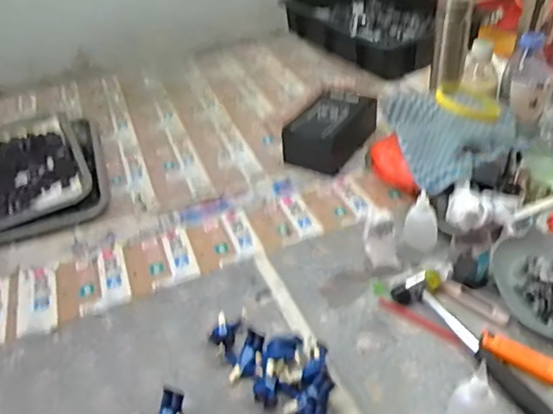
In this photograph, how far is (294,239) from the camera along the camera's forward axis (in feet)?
2.61

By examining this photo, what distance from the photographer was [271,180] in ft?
3.00

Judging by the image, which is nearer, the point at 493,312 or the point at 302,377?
the point at 302,377

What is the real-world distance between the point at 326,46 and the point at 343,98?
1.319ft

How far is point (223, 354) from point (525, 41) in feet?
2.25

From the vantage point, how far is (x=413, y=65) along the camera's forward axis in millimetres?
1169

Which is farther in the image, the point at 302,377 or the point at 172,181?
the point at 172,181

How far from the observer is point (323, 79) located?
1.18 m

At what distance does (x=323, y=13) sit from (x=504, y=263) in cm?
99.8

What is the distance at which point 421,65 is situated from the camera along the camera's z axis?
3.813 feet

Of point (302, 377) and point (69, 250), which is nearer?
point (302, 377)

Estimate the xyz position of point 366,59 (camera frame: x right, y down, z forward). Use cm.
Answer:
(21.4, -35.2, 122.6)

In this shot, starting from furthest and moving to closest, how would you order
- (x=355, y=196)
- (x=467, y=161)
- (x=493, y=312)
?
(x=355, y=196), (x=467, y=161), (x=493, y=312)

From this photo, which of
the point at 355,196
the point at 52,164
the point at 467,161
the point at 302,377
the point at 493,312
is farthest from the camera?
the point at 52,164

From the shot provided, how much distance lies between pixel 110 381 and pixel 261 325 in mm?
188

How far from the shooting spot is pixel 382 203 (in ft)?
2.77

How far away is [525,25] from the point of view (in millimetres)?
927

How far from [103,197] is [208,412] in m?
0.46

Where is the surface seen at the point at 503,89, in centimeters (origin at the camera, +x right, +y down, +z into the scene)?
(38.3, -19.9, 87.5)

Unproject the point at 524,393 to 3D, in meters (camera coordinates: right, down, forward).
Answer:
(0.249, 0.187, 0.542)

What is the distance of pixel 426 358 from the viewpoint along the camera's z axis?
1.985 feet

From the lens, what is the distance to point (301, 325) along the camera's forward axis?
2.128 feet

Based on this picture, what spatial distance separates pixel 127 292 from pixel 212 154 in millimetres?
358
